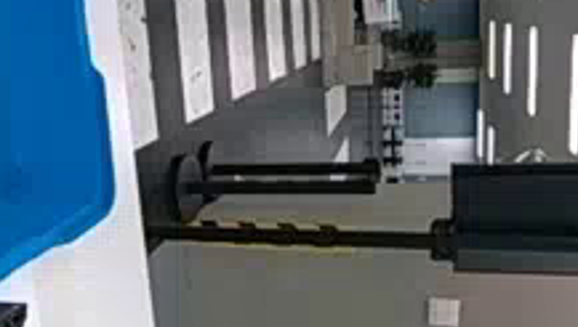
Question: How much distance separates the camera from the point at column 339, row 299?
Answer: I'd say 2.655 metres.

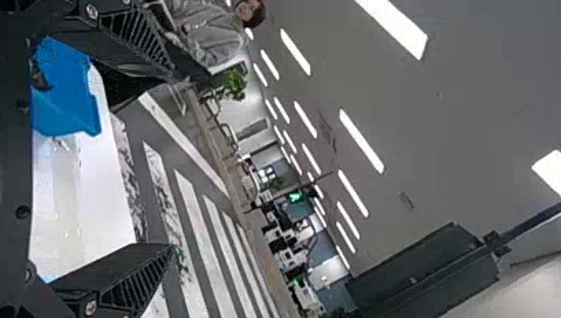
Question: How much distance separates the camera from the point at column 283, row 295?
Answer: I'd say 7.028 metres.

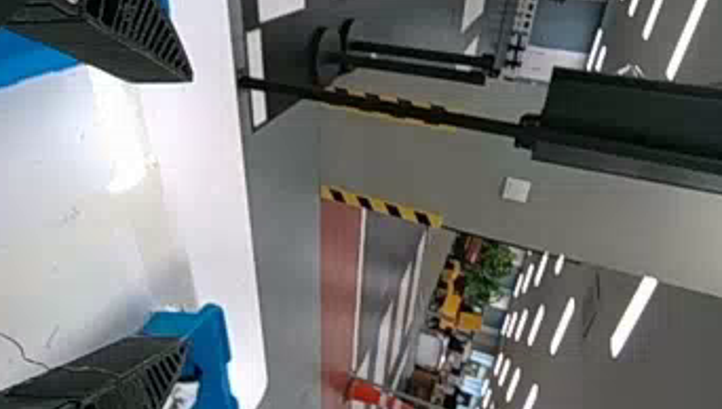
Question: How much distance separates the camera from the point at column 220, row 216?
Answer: I'd say 0.636 metres.

